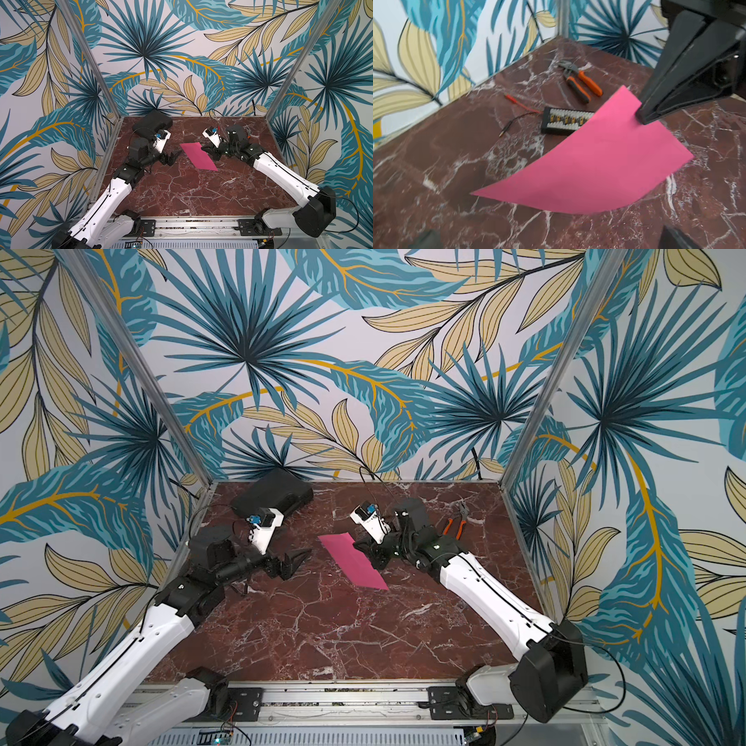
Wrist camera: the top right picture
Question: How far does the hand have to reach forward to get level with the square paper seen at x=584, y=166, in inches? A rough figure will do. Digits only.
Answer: 4

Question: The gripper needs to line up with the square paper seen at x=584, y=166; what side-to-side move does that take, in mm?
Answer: 32 to the right

